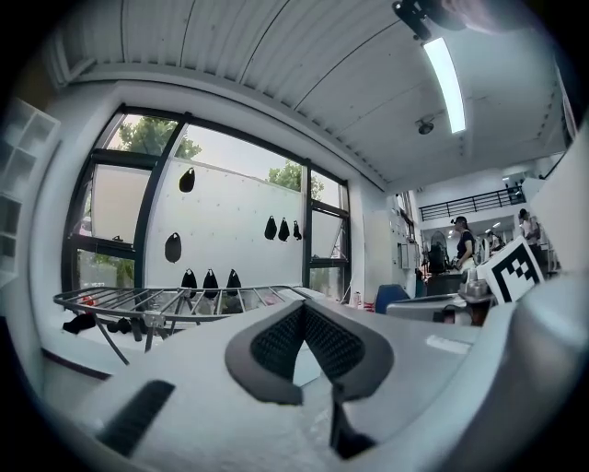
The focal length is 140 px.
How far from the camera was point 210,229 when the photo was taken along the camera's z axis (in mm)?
1192

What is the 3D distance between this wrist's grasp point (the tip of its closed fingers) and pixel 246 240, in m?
1.40

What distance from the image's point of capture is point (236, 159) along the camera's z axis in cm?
142.5

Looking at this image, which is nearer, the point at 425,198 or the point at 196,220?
the point at 196,220

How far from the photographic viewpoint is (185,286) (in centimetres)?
97.0

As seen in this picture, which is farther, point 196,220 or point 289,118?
point 289,118

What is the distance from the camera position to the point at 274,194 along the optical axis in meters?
1.65

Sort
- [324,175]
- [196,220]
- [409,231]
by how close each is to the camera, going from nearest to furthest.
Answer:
1. [196,220]
2. [324,175]
3. [409,231]

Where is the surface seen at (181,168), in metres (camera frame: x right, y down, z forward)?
(-1.162, -0.636, 1.060)

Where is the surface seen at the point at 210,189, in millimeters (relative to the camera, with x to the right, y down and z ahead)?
(-894, -433, 1224)

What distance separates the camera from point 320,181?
2.23 m

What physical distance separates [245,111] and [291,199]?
3.860 feet

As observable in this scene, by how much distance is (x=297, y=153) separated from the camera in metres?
1.87

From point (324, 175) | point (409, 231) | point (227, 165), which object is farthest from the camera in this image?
point (409, 231)

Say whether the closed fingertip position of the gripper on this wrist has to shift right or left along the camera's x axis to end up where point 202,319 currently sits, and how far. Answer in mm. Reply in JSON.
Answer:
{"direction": "left", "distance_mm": 350}

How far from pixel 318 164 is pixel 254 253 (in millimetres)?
1685

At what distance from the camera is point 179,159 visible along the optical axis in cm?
104.5

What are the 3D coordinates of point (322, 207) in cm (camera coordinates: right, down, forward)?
(34.0, -36.8, 202.8)

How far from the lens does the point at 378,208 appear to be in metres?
2.63

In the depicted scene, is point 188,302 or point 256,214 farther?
point 256,214

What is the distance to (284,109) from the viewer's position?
1335 millimetres

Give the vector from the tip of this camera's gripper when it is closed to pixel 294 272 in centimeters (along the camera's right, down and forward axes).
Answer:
(-7.6, 43.6, 156.3)

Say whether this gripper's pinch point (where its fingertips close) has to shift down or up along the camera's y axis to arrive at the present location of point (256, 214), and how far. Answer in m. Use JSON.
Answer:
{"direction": "up", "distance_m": 0.255}

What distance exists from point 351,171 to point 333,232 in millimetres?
1104

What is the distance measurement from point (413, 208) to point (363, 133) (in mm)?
6456

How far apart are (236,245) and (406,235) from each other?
2861mm

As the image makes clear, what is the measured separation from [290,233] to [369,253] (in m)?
1.25
